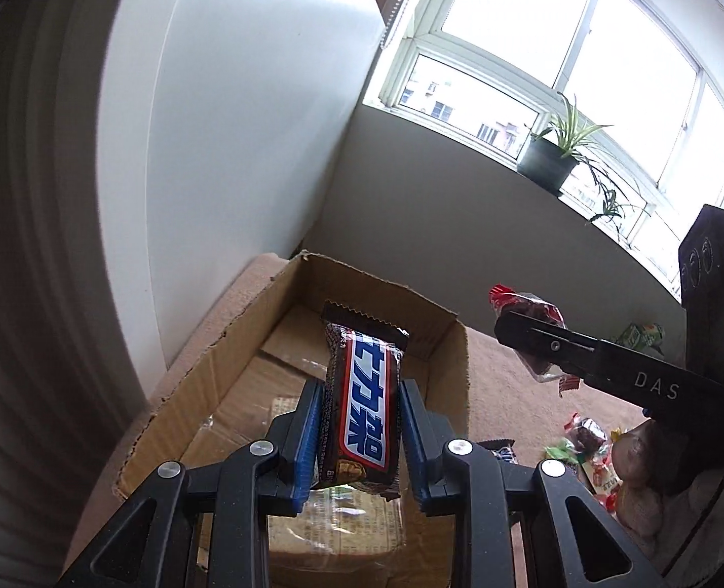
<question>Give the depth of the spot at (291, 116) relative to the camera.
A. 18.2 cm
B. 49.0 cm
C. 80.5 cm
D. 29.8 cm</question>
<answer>D.</answer>
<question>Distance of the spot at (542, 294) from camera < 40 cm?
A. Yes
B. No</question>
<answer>B.</answer>
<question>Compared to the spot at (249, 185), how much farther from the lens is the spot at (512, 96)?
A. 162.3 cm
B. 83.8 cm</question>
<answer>B.</answer>
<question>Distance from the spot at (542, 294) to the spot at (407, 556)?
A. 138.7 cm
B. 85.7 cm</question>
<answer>B.</answer>
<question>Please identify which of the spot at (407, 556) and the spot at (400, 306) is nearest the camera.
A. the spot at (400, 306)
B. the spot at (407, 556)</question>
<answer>B.</answer>
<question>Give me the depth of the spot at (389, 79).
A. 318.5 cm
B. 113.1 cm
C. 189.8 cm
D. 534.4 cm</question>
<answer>B.</answer>
